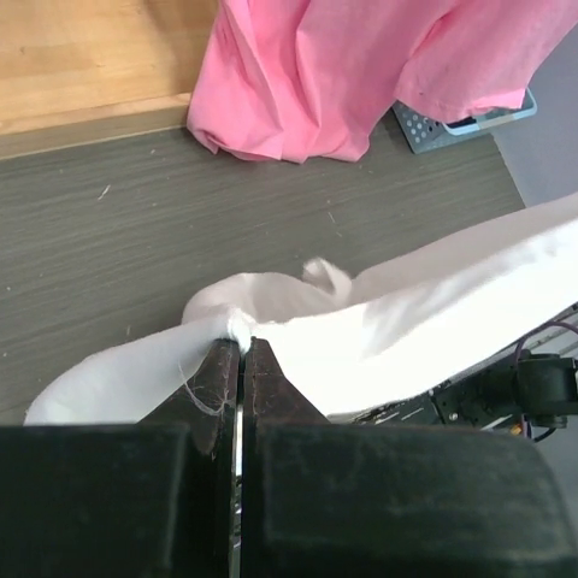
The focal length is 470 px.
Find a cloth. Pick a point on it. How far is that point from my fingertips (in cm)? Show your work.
Where the fingertips would meet: at (238, 344), depth ≈ 14.9 cm
Cloth: at (300, 75), depth ≈ 61.5 cm
Forward = object depth − fingertip depth = 61.5 − 14.9 = 46.6 cm
Right of the fingertips ≈ 7.4 cm
Down from the fingertips ≈ -29.9 cm
Straight-line distance = √(forward² + right² + down²) = √(46.6² + 7.4² + (-29.9)²) = 55.9 cm
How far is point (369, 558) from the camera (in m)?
0.030
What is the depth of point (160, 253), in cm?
58.3
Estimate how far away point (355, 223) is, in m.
0.686
